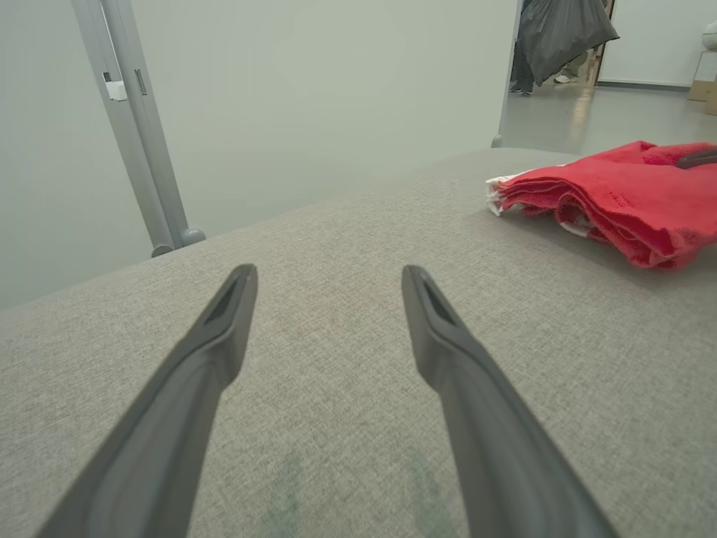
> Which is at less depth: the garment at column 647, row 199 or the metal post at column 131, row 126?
the garment
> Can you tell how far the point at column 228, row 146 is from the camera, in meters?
0.62 m
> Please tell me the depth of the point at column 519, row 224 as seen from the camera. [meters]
0.32 m
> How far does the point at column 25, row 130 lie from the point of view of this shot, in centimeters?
41 cm
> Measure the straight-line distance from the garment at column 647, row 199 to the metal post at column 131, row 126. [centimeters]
60 cm
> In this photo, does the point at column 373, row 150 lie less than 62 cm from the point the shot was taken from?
nope
